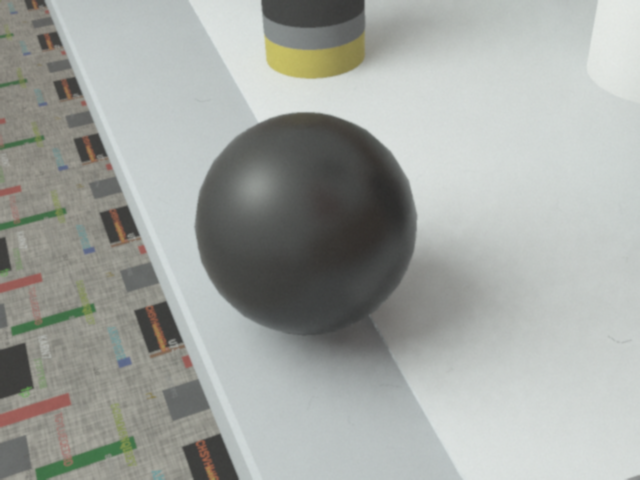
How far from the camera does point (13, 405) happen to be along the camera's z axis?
1.05m

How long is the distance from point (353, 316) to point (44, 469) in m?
0.85

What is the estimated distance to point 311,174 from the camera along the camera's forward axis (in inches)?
8.61

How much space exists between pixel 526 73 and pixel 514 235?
128 millimetres

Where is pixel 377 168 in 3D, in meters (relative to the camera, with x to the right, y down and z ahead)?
(0.016, -0.020, 0.227)

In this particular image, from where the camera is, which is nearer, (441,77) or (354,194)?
(354,194)

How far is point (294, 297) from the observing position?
22.3cm

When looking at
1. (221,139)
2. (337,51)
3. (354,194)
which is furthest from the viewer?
(337,51)

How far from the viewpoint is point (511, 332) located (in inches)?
10.11

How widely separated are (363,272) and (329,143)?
0.04 metres

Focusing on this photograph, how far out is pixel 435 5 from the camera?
0.46 meters

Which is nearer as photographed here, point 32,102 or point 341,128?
point 341,128

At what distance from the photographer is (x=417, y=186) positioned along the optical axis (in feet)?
1.06

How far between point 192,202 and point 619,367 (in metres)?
0.17

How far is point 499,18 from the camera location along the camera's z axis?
44.4cm

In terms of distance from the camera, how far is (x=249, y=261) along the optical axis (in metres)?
0.22

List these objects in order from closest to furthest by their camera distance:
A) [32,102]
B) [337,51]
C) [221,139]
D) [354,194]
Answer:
[354,194] → [221,139] → [337,51] → [32,102]

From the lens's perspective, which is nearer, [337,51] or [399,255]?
[399,255]

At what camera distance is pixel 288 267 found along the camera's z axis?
0.22m

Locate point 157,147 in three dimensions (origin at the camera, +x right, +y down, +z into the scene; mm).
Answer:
(-70, -40, 356)

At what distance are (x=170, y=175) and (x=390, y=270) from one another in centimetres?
13.9

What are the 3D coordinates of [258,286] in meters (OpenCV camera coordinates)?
(-0.017, 0.013, 0.224)

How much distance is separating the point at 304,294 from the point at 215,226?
31mm
